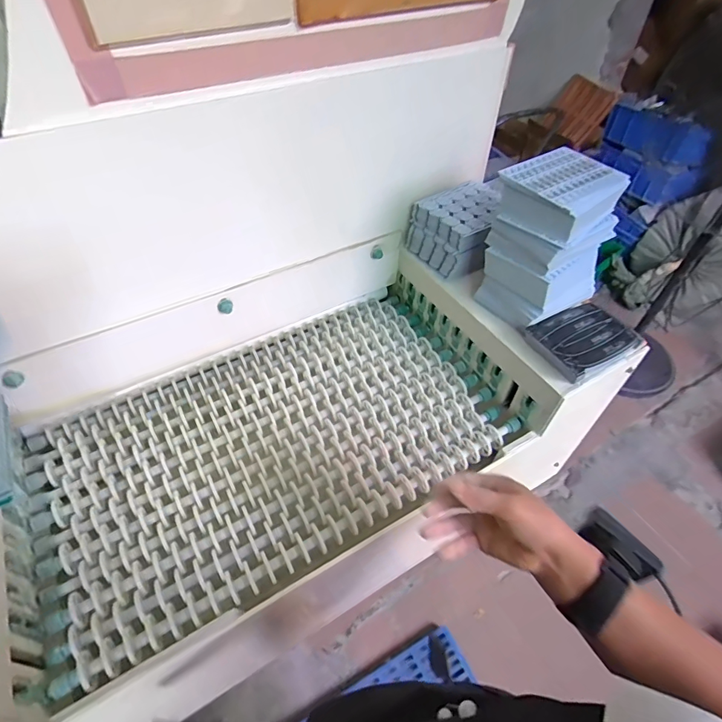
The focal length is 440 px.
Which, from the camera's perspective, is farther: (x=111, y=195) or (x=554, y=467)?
(x=554, y=467)

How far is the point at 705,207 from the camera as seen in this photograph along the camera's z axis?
1.380 metres

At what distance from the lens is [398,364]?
2.558 feet

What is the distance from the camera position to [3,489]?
48.8 centimetres

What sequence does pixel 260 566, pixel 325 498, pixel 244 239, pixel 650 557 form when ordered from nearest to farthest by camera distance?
1. pixel 650 557
2. pixel 260 566
3. pixel 325 498
4. pixel 244 239

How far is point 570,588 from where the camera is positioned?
1.278 feet

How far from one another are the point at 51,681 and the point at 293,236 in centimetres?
66.0

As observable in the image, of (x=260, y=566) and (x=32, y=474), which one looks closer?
(x=260, y=566)

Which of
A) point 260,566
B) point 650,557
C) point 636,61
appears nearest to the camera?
point 650,557

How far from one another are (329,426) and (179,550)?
265 mm

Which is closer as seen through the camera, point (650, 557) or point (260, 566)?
point (650, 557)

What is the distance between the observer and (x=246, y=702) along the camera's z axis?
3.786 ft

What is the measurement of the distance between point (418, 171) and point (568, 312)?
0.340 meters

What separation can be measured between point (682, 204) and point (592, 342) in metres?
1.264

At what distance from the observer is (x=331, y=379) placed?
75.5 cm

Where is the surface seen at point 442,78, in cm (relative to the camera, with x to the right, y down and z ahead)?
(12.4, -43.0, 66.9)

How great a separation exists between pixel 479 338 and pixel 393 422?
19.7cm

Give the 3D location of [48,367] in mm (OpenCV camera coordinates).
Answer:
(-451, 10, 636)

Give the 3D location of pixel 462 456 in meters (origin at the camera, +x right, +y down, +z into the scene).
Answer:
(0.154, 0.144, 0.663)

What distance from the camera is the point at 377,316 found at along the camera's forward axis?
2.821 ft

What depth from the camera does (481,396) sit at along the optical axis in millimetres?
745

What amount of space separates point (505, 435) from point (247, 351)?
0.466 metres

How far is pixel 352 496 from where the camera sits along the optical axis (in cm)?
61.7
